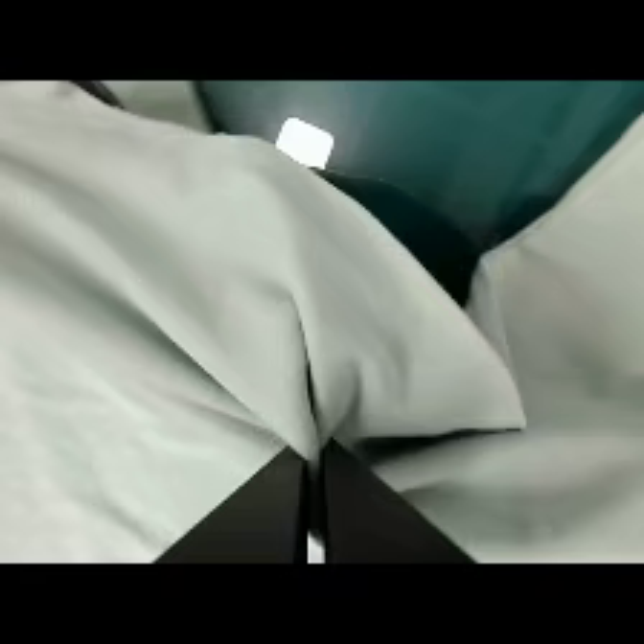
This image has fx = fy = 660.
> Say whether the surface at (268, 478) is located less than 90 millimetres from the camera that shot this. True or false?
False.
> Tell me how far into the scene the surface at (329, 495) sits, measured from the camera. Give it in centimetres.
The camera is 13.2 centimetres from the surface at (329, 495).
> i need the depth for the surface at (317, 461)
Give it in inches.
About 6.0 inches.
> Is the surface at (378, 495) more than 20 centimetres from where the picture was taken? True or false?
False.
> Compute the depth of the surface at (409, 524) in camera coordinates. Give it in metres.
Estimated at 0.115 metres.
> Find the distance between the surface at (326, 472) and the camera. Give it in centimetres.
I'd say 14.3 centimetres.
